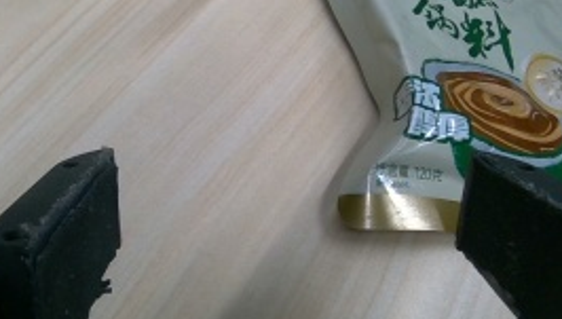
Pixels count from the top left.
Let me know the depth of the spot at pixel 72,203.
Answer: 7.3cm
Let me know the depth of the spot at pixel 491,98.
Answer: 16.5cm
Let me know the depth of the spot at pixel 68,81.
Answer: 15.1cm
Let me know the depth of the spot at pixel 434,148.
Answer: 14.5cm
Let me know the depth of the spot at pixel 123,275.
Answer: 13.0cm
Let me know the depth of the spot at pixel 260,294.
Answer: 13.6cm
